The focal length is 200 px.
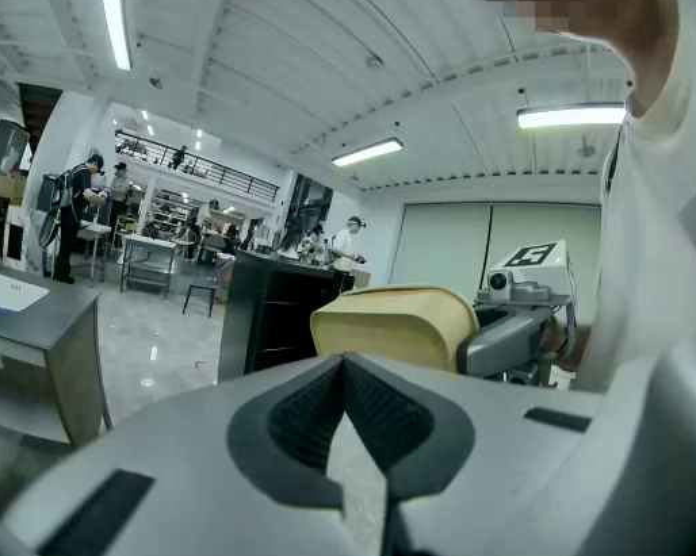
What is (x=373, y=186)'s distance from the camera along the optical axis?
4274mm

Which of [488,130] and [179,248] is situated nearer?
[488,130]

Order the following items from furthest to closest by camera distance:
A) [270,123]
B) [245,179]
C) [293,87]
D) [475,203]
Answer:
[245,179] > [475,203] > [270,123] > [293,87]

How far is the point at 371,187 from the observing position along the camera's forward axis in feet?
14.37

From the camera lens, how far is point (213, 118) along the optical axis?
7.390 feet

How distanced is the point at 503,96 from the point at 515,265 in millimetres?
2464

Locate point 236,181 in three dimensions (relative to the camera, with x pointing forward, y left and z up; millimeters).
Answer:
(4027, 2604, 2187)

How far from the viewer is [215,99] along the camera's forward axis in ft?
6.01

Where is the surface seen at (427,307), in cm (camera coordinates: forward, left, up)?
(13.1, -5.2, -2.0)

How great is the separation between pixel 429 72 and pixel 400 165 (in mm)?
1950

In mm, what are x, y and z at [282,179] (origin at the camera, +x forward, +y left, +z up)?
(4565, 1646, 2449)

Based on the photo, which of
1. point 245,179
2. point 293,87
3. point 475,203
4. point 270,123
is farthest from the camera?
point 245,179

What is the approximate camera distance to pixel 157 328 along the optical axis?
5.395 ft

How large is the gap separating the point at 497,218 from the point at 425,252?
56.29 inches

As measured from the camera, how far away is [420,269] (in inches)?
151.10

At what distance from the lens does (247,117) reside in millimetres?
2268

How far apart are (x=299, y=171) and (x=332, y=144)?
3.453 feet

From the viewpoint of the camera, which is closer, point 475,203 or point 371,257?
point 475,203

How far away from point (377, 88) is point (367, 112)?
43.3 centimetres

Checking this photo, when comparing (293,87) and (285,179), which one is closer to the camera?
(293,87)

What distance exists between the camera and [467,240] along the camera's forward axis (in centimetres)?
327.3

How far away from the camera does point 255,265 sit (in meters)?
0.67

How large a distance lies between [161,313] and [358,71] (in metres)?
3.47
